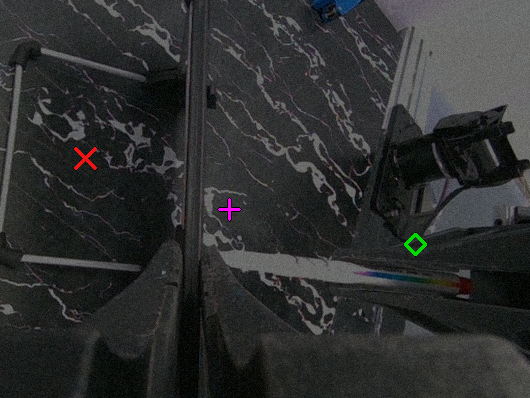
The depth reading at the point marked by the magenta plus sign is 0.407 metres.
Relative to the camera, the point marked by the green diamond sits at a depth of 0.246 metres.
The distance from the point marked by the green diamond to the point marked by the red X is 0.227 metres.
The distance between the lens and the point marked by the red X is 0.316 metres.
